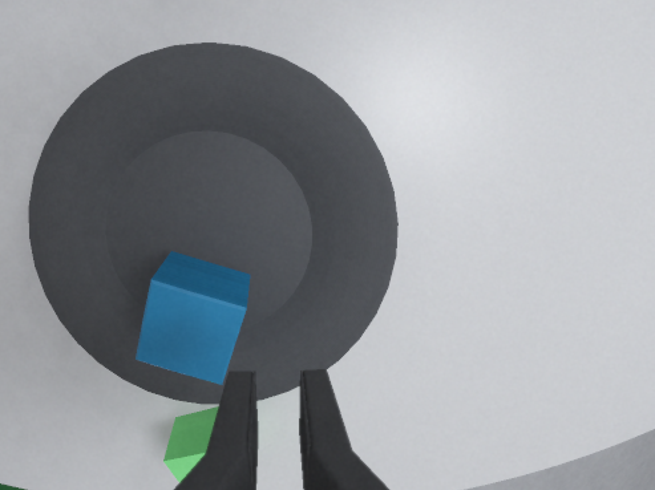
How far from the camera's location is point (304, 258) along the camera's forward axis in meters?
0.206

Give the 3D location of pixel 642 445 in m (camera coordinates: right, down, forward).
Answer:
(1.802, 1.080, 1.666)

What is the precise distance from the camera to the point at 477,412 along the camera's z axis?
26.0 centimetres

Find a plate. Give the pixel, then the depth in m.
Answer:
(221,198), 0.192 m

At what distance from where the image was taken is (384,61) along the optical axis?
0.187 meters

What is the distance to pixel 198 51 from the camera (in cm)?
16.0

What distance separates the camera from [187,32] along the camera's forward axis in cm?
17.0

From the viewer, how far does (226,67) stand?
0.542 ft

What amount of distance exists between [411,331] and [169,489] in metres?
0.205

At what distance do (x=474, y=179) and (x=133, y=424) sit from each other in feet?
0.826

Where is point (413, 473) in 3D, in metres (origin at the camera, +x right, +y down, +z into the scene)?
(0.068, 0.167, 0.270)

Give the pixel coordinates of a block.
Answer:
(193, 318)

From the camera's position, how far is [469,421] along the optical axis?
261 millimetres

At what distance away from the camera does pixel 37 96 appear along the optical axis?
16.5 cm
